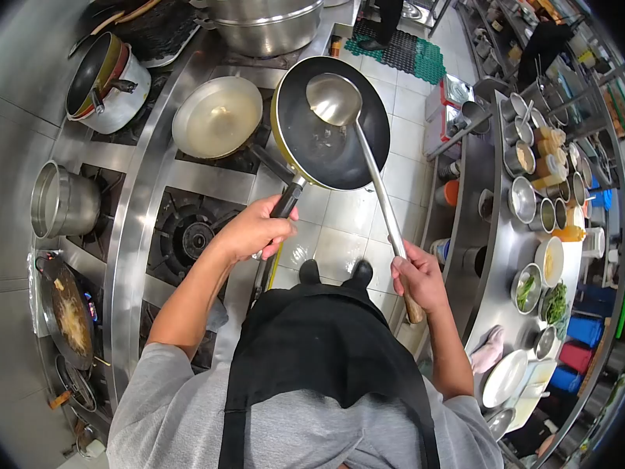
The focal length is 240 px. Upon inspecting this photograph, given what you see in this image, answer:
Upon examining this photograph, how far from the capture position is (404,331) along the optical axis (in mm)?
1208

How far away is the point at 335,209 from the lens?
1.42 metres

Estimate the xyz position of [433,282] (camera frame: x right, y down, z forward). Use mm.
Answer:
(210, 84, 373)

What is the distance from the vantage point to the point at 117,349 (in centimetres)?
55.9

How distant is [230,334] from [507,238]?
37.42 inches

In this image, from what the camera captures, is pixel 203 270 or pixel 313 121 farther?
pixel 313 121

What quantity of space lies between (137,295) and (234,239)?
2.028ft

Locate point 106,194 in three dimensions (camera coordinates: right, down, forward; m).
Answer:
(-0.697, -0.134, 0.585)

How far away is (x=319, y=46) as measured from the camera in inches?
27.36

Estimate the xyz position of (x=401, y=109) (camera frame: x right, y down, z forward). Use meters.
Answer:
(0.640, -0.873, 1.442)

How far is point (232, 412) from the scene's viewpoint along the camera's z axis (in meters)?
0.17

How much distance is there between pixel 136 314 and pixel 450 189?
5.162ft

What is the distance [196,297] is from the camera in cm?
32.7

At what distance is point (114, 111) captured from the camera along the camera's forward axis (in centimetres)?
46.6

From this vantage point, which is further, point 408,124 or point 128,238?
point 408,124

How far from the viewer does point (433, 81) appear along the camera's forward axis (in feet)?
4.71

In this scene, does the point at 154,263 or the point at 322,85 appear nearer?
the point at 322,85

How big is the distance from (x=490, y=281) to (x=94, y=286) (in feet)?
4.21

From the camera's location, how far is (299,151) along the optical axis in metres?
0.47

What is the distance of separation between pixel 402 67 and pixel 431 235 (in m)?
1.32

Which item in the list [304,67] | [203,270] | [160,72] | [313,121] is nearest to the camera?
[203,270]

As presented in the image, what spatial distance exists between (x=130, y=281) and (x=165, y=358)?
55.4cm

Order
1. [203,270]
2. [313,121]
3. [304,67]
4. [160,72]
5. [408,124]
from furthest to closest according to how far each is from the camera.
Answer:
1. [408,124]
2. [160,72]
3. [313,121]
4. [304,67]
5. [203,270]
